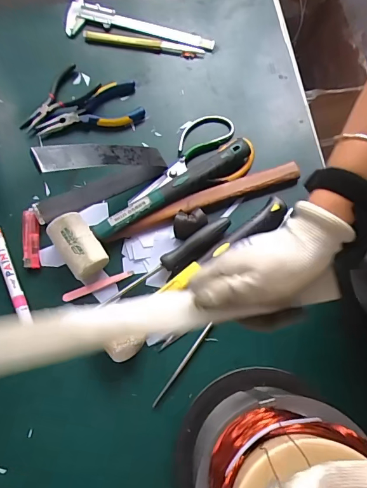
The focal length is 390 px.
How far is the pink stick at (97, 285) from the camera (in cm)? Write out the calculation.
Edges: (62, 299), (132, 272)
Physical size ≈ 9.5 cm
Size in the image = √((132 - 62)² + (299 - 272)²) = 75 px
Distance from the camera = focal length × physical size / size in the image = 390 × 9.5 / 75 = 49.4 cm
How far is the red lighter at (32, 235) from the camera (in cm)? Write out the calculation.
Edges: (31, 208), (31, 269)
Physical size ≈ 7.9 cm
Size in the image = 269 - 208 = 61 px
Distance from the camera = focal length × physical size / size in the image = 390 × 7.9 / 61 = 50.5 cm
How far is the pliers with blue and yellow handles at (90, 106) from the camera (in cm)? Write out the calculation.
Edges: (35, 126), (145, 113)
Physical size ≈ 16.0 cm
Size in the image = √((145 - 35)² + (126 - 113)²) = 111 px
Distance from the camera = focal length × physical size / size in the image = 390 × 16.0 / 111 = 56.2 cm
